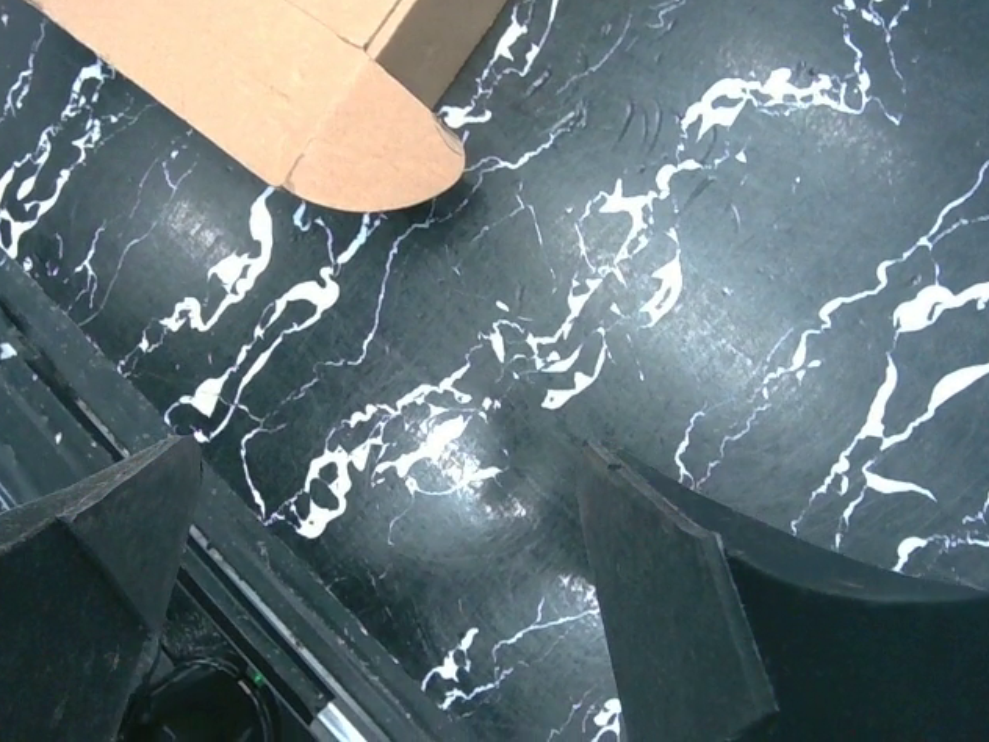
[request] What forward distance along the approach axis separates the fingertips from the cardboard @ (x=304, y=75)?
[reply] 6.4 inches in the pointing direction.
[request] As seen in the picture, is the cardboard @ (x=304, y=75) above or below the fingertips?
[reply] The cardboard @ (x=304, y=75) appears above the fingertips in the picture.
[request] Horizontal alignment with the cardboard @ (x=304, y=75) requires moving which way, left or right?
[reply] I'm going with left.
